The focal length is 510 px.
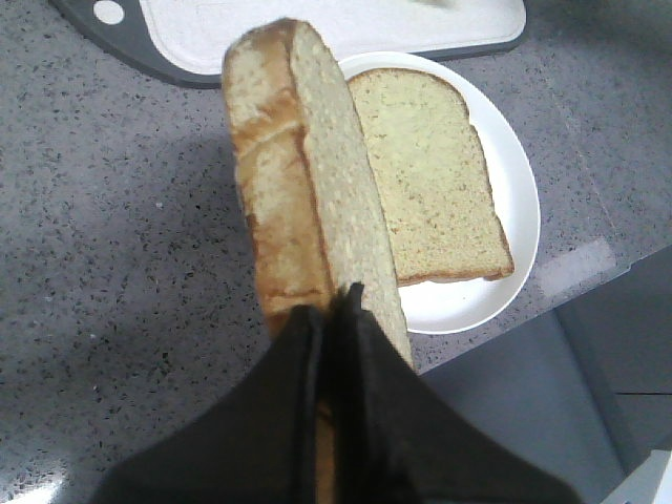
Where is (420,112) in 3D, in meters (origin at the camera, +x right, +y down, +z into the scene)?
(0.054, -0.075, 0.334)

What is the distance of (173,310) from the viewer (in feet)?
0.862

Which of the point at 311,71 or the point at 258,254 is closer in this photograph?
the point at 258,254

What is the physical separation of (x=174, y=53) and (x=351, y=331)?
24.4 centimetres

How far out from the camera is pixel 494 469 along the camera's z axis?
6.2 centimetres

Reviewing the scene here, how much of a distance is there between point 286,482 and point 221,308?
8.86 inches

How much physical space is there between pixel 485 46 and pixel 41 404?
366 mm

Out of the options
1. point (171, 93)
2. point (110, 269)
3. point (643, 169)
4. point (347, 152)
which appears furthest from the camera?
point (643, 169)

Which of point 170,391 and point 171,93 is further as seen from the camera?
point 171,93

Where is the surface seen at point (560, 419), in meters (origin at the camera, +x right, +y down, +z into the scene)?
(0.523, 0.447, 1.216)

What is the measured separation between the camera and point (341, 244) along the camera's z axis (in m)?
0.132

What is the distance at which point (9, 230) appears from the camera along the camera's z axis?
0.801ft

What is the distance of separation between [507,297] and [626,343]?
3.384 feet

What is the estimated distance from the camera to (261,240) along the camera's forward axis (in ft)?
0.382

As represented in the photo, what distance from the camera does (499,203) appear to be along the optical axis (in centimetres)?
35.7

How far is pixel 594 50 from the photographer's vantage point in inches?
18.00

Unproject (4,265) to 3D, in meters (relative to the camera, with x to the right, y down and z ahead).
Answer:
(-0.153, 0.017, 0.240)

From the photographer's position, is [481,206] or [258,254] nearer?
[258,254]

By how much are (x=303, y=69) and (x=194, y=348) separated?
6.99 inches

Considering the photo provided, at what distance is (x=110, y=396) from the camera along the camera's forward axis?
0.242 meters

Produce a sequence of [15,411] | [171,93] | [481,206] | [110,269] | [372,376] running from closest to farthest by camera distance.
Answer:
[372,376] < [15,411] < [110,269] < [171,93] < [481,206]

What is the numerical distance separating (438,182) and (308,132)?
0.216 metres

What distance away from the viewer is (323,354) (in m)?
0.110
